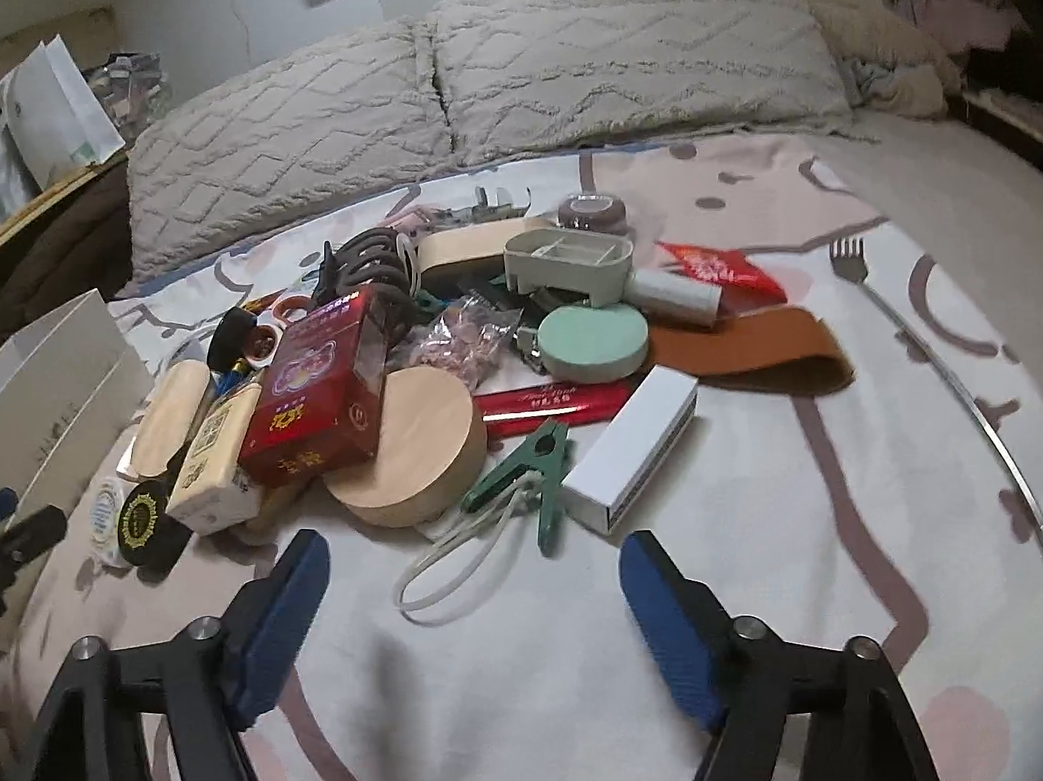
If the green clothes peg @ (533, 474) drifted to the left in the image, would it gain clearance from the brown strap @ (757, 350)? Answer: Yes
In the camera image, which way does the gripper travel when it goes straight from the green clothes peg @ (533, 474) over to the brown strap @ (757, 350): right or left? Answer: Right
